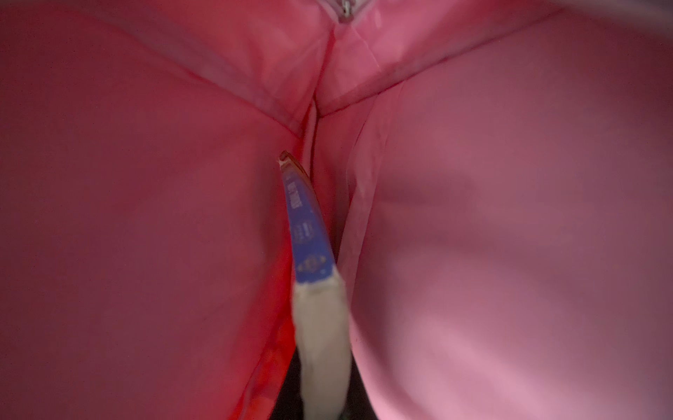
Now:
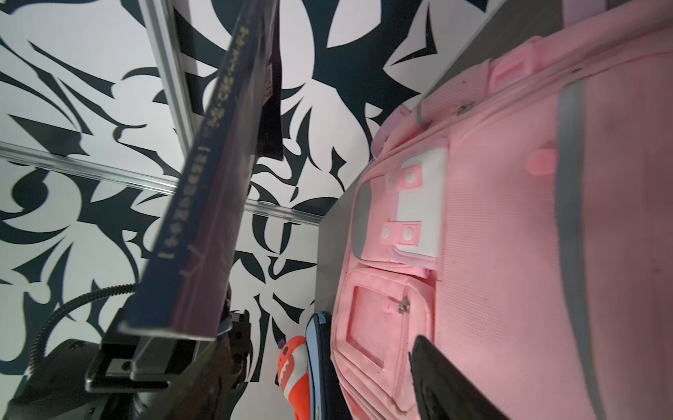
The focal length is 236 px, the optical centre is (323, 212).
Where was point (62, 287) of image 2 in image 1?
out of view
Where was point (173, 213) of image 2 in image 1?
moved
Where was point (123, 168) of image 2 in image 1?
out of view
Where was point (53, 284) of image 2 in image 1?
out of view
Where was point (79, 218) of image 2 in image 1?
out of view
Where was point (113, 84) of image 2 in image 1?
out of view
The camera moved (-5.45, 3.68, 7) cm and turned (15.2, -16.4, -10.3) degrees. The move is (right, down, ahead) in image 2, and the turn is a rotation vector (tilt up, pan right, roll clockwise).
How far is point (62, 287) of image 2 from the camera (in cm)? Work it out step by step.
In image 1: out of view, so can't triangulate
Depth ≈ 58.8 cm
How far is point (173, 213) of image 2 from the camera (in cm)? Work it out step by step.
In image 1: it moved, so can't triangulate
Depth ≈ 5.5 cm
